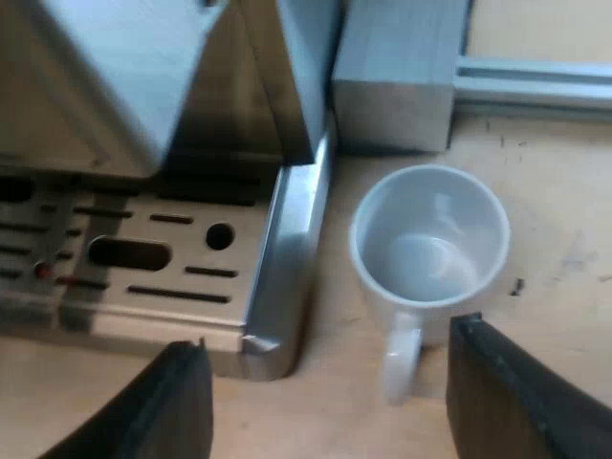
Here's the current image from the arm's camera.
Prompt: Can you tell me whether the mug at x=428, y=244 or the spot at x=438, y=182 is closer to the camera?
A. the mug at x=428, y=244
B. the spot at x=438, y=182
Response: B

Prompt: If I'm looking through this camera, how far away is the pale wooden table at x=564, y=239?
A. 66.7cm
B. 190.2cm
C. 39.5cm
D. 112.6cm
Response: C

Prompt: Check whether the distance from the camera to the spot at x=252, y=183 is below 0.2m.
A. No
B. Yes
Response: A

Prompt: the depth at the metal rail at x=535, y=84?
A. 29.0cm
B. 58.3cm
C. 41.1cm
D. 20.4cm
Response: C

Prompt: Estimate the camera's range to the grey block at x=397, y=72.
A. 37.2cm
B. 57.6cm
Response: A

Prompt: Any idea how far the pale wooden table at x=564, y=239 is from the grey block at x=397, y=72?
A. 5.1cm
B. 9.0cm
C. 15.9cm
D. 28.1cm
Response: C

